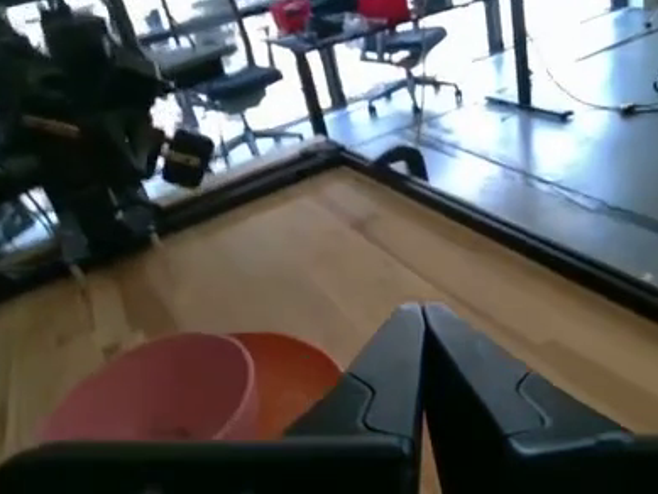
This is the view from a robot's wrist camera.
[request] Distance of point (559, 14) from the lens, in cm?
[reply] 461.9 centimetres.
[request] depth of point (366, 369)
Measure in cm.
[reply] 7.6 centimetres.
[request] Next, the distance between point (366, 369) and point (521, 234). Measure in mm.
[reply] 540 millimetres.
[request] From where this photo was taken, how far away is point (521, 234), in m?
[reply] 0.576 metres.
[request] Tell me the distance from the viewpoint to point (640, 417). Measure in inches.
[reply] 14.5 inches.
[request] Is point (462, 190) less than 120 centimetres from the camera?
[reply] No.
